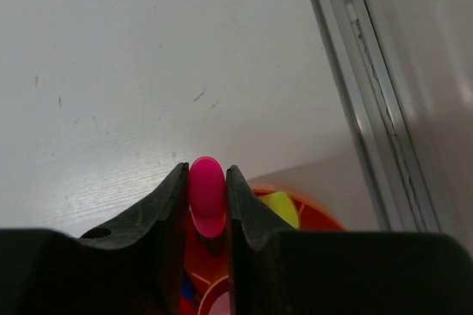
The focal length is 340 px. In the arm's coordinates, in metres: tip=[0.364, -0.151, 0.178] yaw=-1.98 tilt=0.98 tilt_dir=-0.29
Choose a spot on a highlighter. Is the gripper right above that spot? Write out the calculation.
Highlighter: pixel (207, 198)
Where the gripper would land: (207, 172)
Error right in the image ≈ 0.003 m
Error up in the image ≈ -0.010 m
Image right, in the arm's axes = (cos(yaw), sin(yaw)) = (cos(-1.98), sin(-1.98)) = (-0.398, -0.917)
Image up, in the arm's axes = (-sin(yaw), cos(yaw)) = (0.917, -0.398)
Move = error right × image right + error up × image up = 0.003 × (-0.398, -0.917) + (-0.010) × (0.917, -0.398) = (-0.010, 0.001) m
Goal = tip + move = (0.364, -0.151) + (-0.010, 0.001) = (0.354, -0.150) m
Distance to move = √((-0.010)² + 0.001²) = 0.010 m
Lined up (within 0.02 m)? 0.010 < 0.02, so yes
